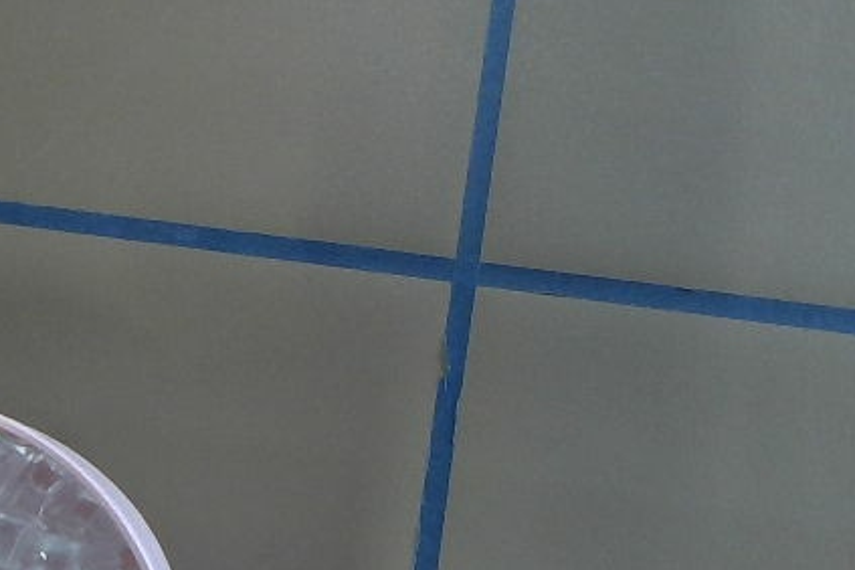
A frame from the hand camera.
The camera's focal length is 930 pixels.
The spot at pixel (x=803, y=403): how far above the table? 0 mm
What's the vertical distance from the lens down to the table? 391 mm
